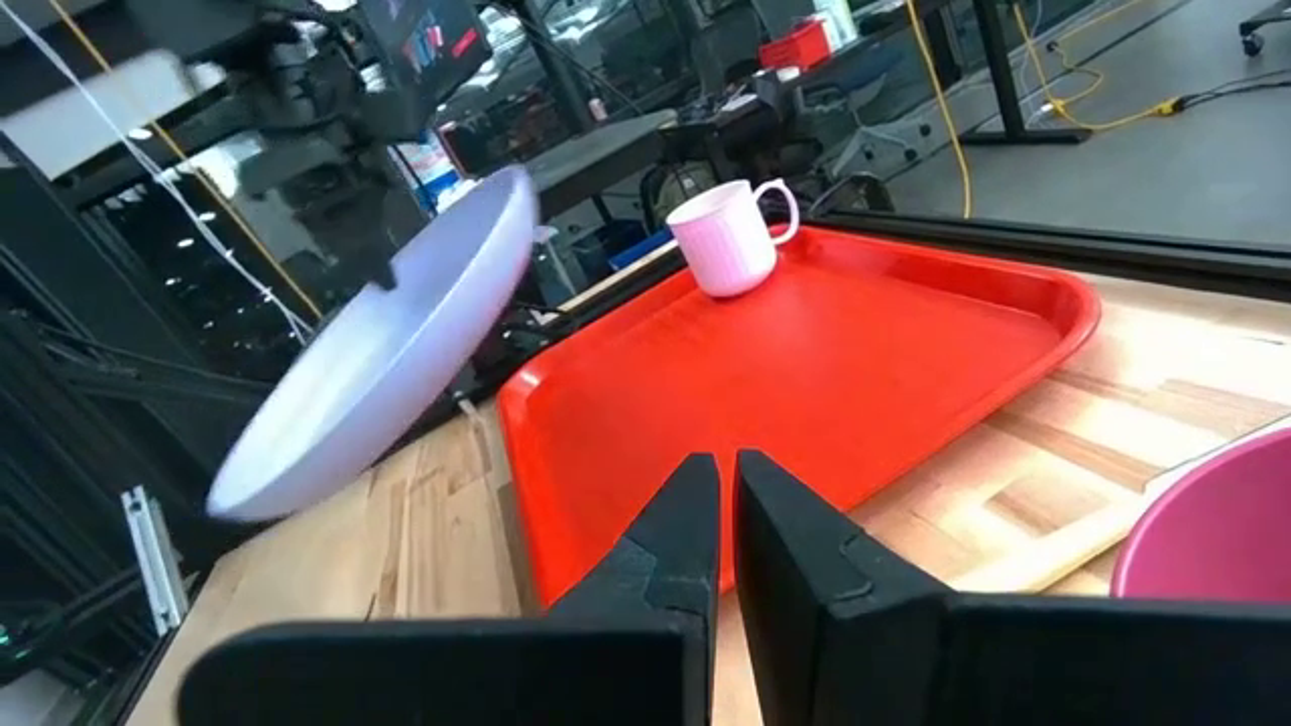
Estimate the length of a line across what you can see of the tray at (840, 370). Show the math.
True size ≈ 39.1 cm
Edges: (515, 480), (1074, 278)
Size in pixels = √((1074 - 515)² + (480 - 278)²) = 594 px
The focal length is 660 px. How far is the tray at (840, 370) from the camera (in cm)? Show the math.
Depth = focal length · true size / size in pixels = 660 · 39.1 / 594 = 43.4 cm
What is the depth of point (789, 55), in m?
2.745
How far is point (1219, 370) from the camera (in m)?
0.303
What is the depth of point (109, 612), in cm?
70.5
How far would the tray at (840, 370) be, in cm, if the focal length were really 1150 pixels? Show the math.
Depth = focal length · true size / size in pixels = 1150 · 39.1 / 594 = 75.7 cm
